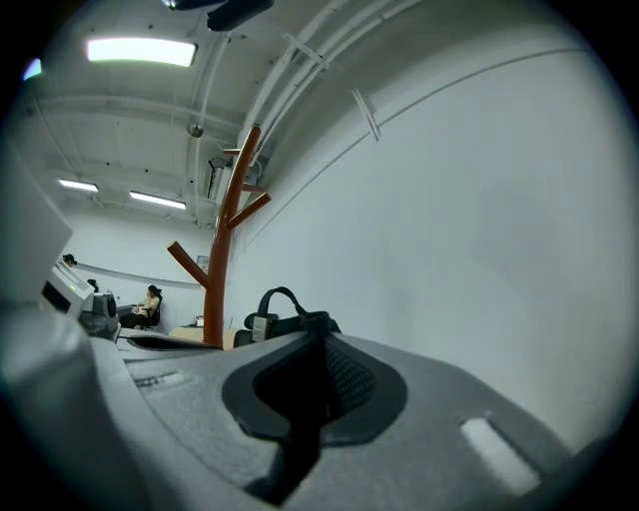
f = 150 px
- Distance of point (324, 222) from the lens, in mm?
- The depth is 895 mm.
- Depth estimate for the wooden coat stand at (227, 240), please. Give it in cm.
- 23.8 cm, roughly.
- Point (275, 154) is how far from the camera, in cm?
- Depth: 194.9 cm.
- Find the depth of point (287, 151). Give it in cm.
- About 183.2 cm.
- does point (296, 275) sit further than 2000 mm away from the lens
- no
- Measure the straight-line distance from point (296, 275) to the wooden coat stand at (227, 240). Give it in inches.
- Just about 32.6 in.
